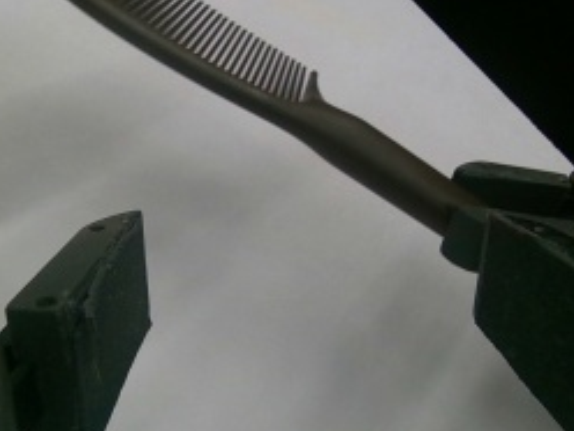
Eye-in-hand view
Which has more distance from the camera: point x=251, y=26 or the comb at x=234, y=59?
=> point x=251, y=26
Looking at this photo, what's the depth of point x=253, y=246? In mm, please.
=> around 232 mm
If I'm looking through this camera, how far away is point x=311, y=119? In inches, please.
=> around 7 in
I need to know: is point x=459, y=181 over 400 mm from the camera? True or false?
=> false
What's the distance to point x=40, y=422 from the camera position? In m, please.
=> around 0.07 m
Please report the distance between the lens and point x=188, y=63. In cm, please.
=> around 16 cm
